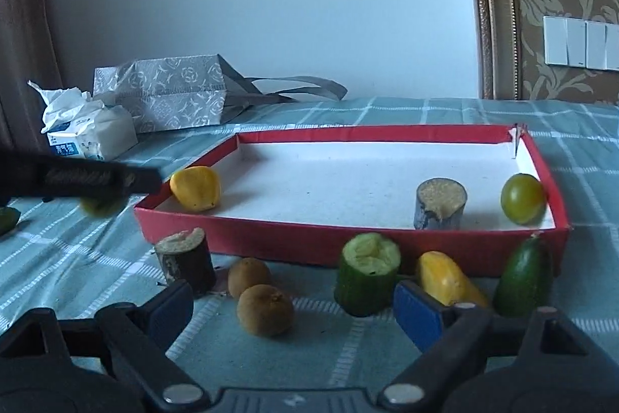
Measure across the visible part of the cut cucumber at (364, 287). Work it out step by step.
Real span ≈ 4.8 cm
Opposite edges: (359, 317), (376, 232)
Apparent span = √((376 - 359)² + (317 - 232)²) = 87 px
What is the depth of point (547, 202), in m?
0.223
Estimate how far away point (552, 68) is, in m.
0.545
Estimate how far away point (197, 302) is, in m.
0.230
